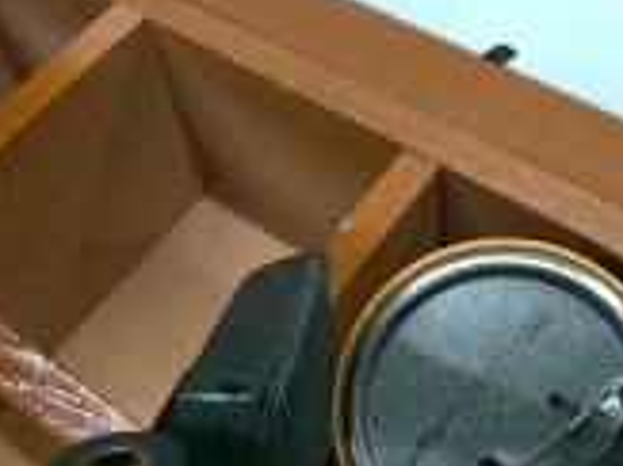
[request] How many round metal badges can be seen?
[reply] Just one
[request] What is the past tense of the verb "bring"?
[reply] The past tense of "bring" is "brought".
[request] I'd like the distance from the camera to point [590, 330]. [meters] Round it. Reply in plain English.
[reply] Roughly 0.09 m from the viewpoint.
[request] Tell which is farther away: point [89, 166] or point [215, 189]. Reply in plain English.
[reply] Point [215, 189] is the more distant one.
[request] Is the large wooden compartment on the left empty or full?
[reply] It looks empty.
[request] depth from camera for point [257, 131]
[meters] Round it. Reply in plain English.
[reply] Approximately 0.16 m.
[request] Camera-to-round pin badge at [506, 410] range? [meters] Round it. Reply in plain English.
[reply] The depth is 0.09 m.
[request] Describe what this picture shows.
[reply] A dark gripper part is over a wooden tray with dividers, next to a round metal pin badge seen from the back with a gold-coloured rim.
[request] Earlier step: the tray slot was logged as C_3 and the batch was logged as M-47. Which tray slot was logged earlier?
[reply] The tray slot was logged as C_3.
